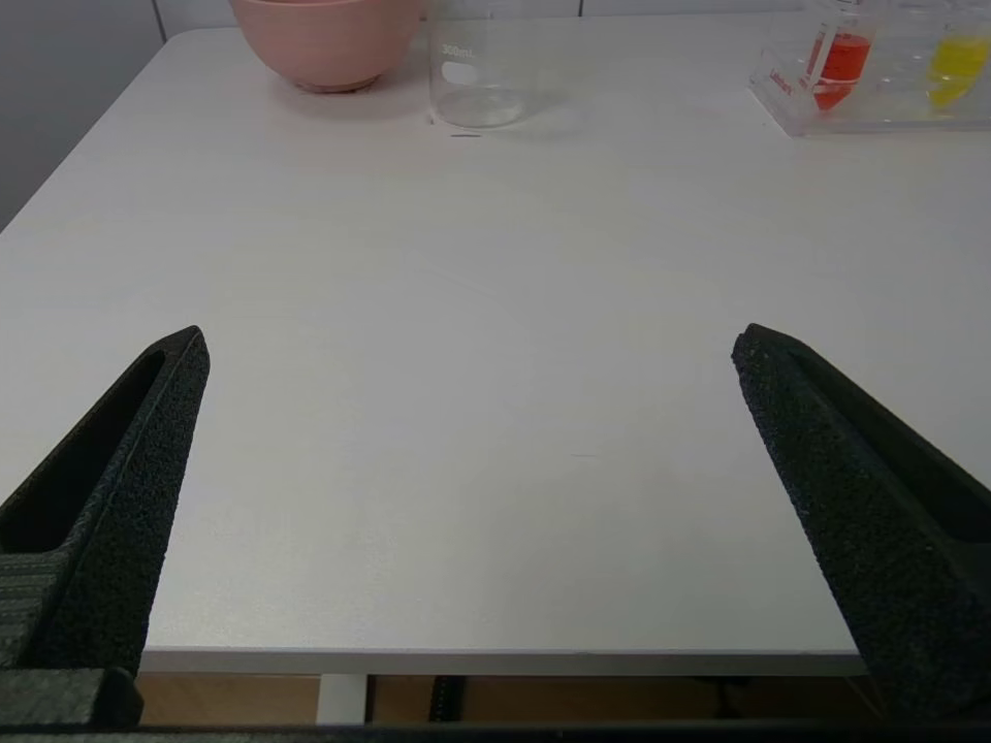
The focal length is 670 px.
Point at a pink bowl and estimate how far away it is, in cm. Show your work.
Location: (331, 42)
Endpoints: (251, 46), (408, 46)
Apparent size = 408 − 251 = 157 px
Actual size ≈ 11.3 cm
Depth = focal length × actual size / apparent size = 670 × 11.3 / 157 = 48.2 cm
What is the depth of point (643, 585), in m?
0.220
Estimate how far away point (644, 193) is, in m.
0.385
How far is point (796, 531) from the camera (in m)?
0.228
